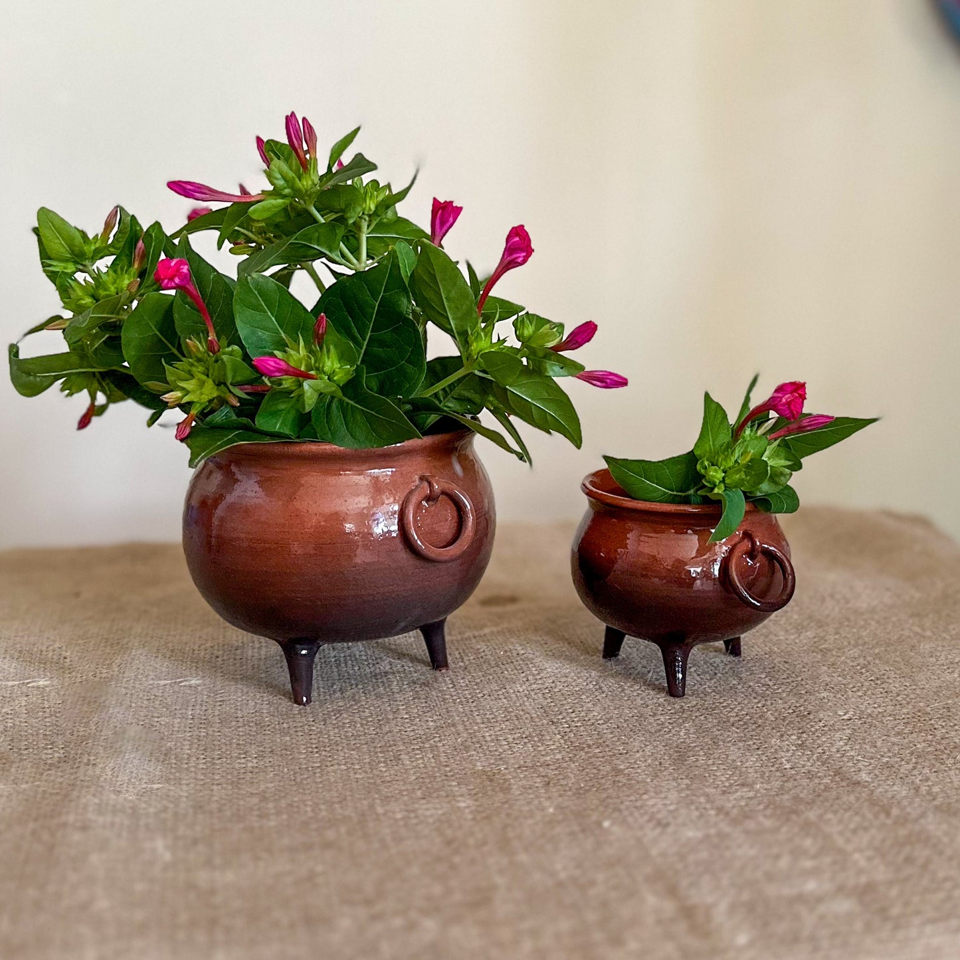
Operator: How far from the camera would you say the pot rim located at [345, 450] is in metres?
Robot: 0.647 metres
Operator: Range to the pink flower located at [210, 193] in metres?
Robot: 0.634 metres
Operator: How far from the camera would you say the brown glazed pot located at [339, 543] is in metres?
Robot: 0.646 metres
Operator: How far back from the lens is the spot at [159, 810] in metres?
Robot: 0.586 metres
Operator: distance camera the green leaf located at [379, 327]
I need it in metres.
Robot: 0.633 metres
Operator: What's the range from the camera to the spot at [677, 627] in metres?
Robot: 0.677 metres
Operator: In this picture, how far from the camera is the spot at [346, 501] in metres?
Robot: 0.647 metres
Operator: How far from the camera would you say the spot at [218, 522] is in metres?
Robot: 0.661 metres
